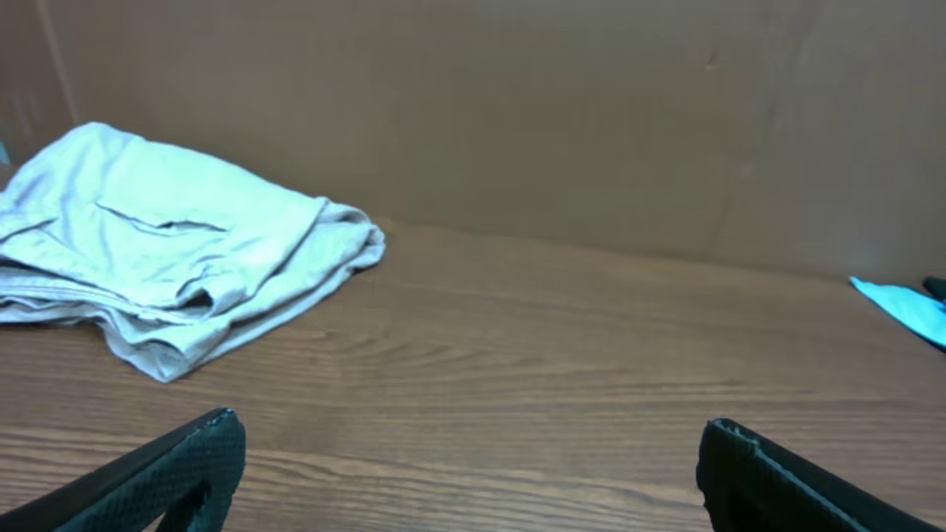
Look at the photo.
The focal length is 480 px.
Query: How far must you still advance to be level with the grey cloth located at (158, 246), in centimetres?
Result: 30.1 cm forward.
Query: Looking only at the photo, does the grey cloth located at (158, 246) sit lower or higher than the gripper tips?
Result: In the photo, the grey cloth located at (158, 246) appears higher than the gripper tips.
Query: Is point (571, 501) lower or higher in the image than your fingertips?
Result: Point (571, 501) is lower in the image.
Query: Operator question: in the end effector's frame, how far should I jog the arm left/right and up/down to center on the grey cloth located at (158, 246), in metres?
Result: Shift 0.269 m left and 0.090 m down.
